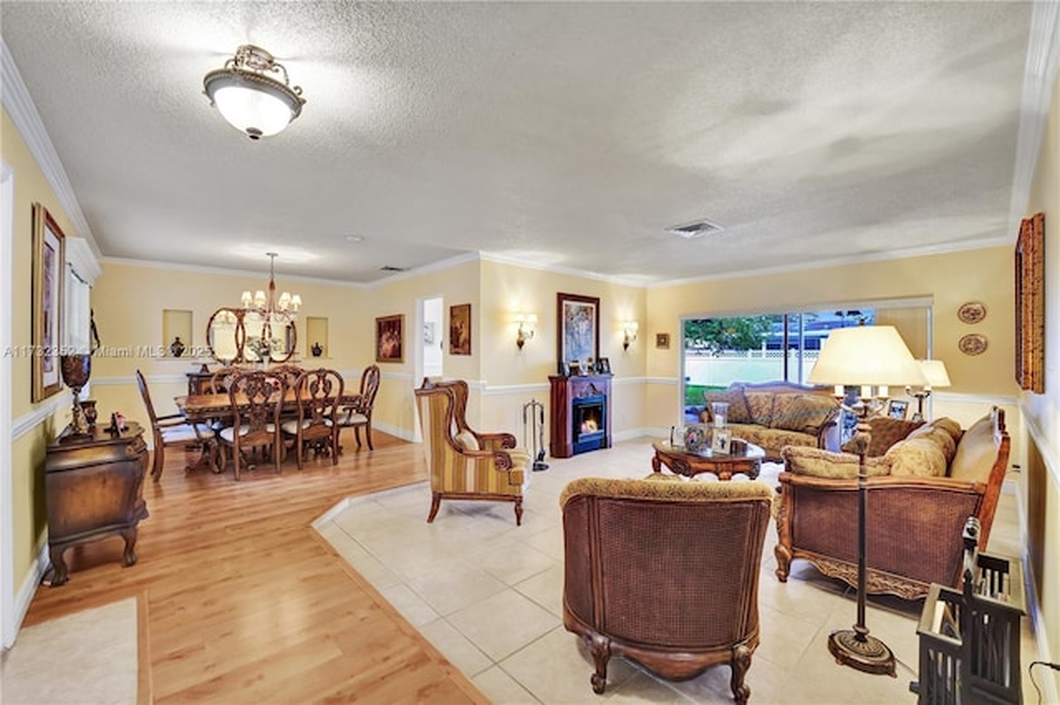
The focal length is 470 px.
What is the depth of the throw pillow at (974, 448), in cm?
254.7
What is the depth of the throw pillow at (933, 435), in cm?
290.3
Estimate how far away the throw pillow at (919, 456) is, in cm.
252.7
